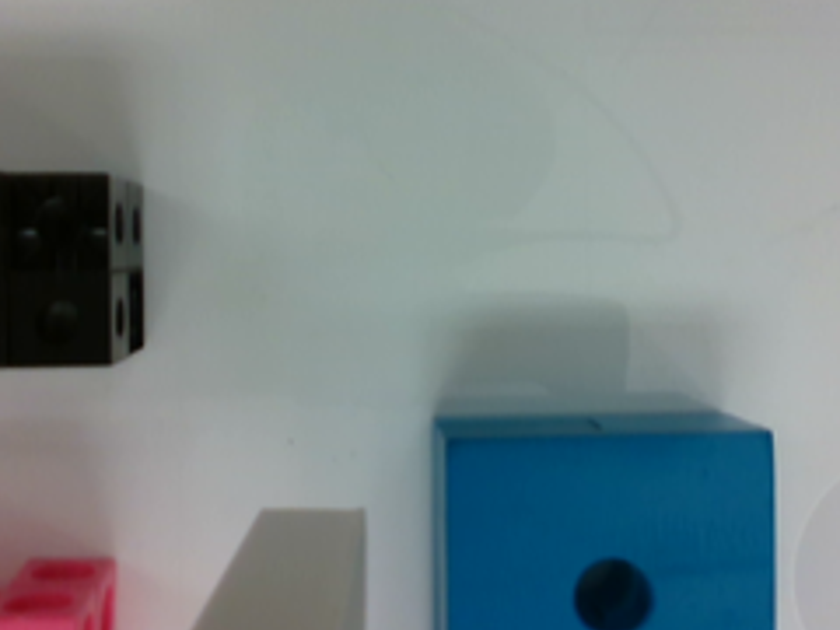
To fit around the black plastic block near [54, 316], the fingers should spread 1.7 cm.
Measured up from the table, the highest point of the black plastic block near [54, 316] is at 3.6 cm.
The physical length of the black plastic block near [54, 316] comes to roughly 2.4 cm.
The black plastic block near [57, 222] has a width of 2.2 cm.
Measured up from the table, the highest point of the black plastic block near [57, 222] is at 3.6 cm.
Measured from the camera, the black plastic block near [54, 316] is 21.0 cm away.
